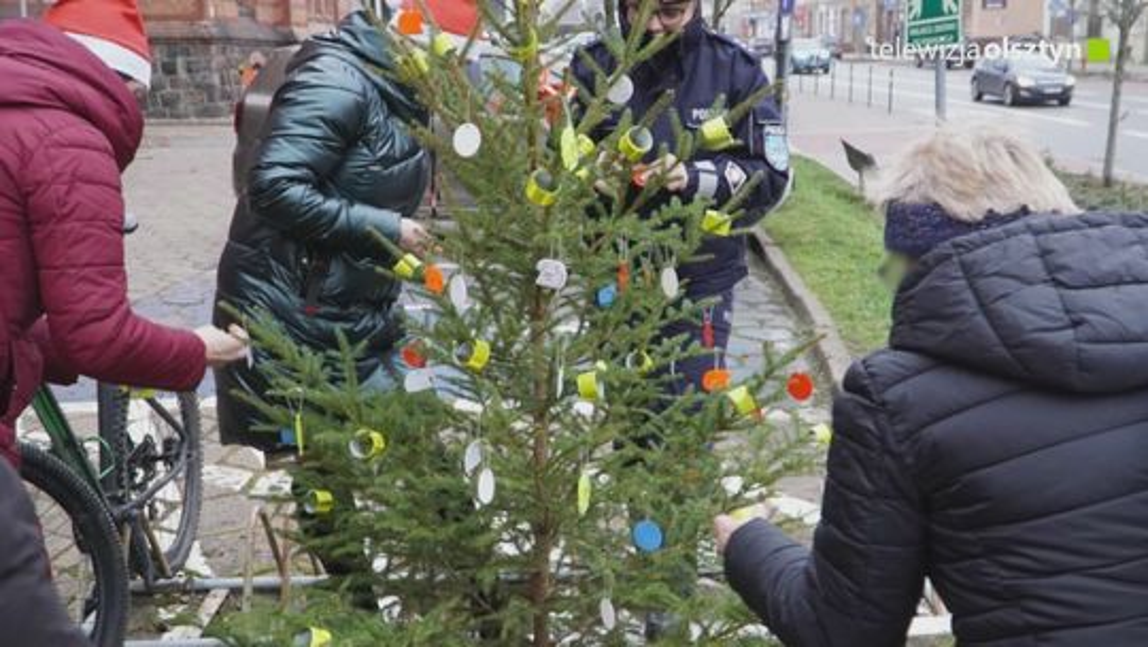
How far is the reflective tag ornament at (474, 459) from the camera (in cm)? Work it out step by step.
Opposite edges: (473, 440), (473, 473)
Physical size ≈ 5.8 cm
Size in pixels = 473 - 440 = 33 px
Focal length ≈ 1270 px
Distance from the camera = focal length × physical size / size in pixels = 1270 × 5.8 / 33 = 223.2 cm
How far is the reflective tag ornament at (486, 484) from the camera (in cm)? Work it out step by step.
Opposite edges: (486, 468), (486, 504)
Physical size ≈ 6.4 cm
Size in pixels = 504 - 468 = 36 px
Distance from the camera = focal length × physical size / size in pixels = 1270 × 6.4 / 36 = 225.8 cm
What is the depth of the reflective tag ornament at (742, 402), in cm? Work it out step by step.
Opposite edges: (735, 386), (751, 416)
Physical size ≈ 6.6 cm
Size in pixels = √((751 - 735)² + (416 - 386)²) = 34 px
Distance from the camera = focal length × physical size / size in pixels = 1270 × 6.6 / 34 = 246.5 cm
